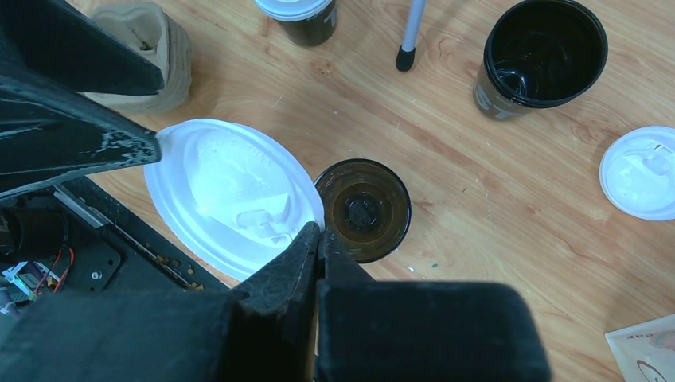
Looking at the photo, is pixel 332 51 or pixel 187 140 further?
pixel 332 51

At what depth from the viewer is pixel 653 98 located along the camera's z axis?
1.158 ft

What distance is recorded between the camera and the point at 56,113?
0.377ft

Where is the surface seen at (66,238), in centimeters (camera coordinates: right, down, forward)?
(-32.3, 5.9, 40.8)

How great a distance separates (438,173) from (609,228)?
0.593 feet

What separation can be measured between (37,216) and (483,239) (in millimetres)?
496

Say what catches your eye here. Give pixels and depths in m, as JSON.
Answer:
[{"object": "open cup", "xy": [363, 209], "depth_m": 0.377}, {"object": "white lid", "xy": [231, 191], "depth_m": 0.161}, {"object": "bench", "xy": [493, 206], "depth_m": 0.364}]

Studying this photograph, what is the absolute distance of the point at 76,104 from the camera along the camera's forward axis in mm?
117

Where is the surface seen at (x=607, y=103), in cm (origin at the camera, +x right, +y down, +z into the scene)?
(29.0, -9.1, 35.8)

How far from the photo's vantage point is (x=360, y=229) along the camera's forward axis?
0.38 m

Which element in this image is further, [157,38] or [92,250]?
[92,250]

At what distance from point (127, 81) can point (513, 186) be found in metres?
0.36

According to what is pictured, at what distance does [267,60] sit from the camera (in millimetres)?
411

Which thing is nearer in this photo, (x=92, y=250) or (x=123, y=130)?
(x=123, y=130)

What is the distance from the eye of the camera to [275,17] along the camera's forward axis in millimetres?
319

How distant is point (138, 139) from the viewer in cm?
13.4

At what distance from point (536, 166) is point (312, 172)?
0.24 m

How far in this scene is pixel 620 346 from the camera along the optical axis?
32.3cm
